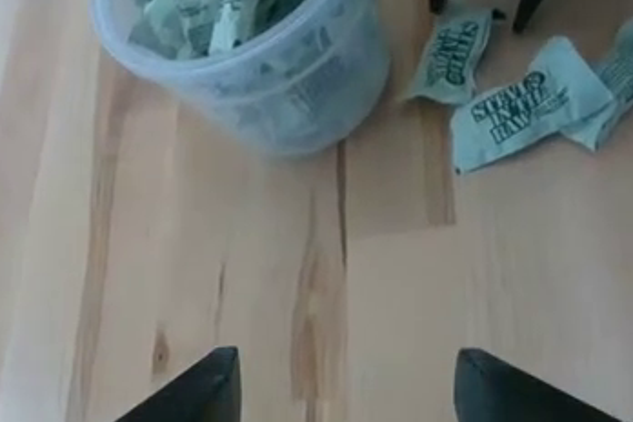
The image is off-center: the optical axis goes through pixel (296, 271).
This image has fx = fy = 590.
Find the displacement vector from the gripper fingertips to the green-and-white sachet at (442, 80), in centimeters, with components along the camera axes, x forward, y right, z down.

[12.8, 4.9, -9.8]

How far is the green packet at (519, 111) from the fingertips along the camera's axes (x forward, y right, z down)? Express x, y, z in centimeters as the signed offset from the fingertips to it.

[10.9, 7.3, -8.0]

